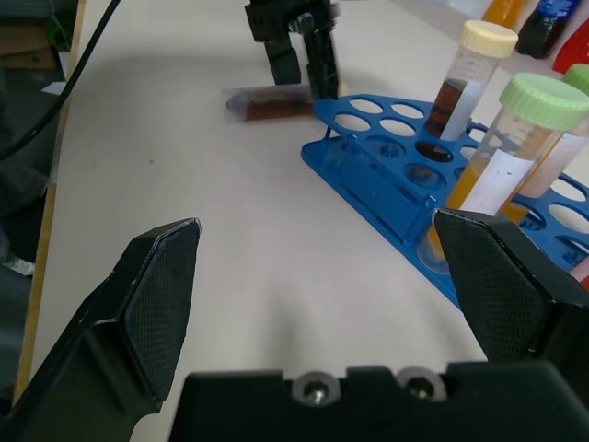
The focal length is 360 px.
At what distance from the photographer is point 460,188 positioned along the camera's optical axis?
0.198 metres

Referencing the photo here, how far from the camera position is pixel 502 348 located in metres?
0.073

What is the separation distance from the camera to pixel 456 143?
0.268m

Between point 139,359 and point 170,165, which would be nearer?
point 139,359

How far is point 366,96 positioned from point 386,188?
10.4 centimetres

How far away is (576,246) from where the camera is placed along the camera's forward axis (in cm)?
21.2

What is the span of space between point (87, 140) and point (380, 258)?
221mm

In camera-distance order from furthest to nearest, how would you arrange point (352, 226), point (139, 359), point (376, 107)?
point (376, 107), point (352, 226), point (139, 359)

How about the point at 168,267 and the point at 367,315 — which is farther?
the point at 367,315

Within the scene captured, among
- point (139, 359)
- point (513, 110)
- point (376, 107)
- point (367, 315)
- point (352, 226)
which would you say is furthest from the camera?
point (376, 107)

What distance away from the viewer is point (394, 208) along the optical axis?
0.232m

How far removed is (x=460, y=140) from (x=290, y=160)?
0.129 m

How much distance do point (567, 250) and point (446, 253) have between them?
15.9 centimetres

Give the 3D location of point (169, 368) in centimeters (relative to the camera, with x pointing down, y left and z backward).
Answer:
(3.1, 2.6, -7.6)

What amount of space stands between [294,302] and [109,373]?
139mm

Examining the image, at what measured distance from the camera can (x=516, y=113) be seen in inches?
6.34

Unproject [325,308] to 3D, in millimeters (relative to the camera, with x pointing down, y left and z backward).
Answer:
(47, -18, -196)

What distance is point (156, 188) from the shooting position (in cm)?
23.8

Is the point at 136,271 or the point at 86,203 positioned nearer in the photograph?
the point at 136,271

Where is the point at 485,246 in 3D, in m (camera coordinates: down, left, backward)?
(0.006, -0.041, -0.078)

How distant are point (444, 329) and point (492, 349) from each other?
0.136m

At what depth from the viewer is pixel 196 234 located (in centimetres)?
9.9

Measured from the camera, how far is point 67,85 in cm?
29.9
